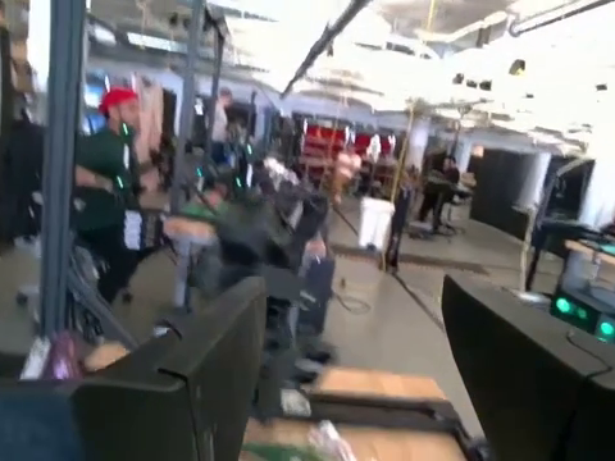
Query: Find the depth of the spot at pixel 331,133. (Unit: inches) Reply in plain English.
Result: The depth of the spot at pixel 331,133 is 202.7 in.
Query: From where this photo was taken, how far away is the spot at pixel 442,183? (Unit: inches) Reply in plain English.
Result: From the lens, the spot at pixel 442,183 is about 214.1 in away.
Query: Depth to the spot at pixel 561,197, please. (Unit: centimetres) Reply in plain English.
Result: The range from the camera to the spot at pixel 561,197 is 377.4 cm.
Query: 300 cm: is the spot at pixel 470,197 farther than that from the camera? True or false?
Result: True
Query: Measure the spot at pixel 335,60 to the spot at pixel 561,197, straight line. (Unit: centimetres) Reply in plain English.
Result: The Euclidean distance from the spot at pixel 335,60 to the spot at pixel 561,197 measures 291.3 cm.
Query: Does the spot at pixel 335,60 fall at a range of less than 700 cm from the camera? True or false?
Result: True
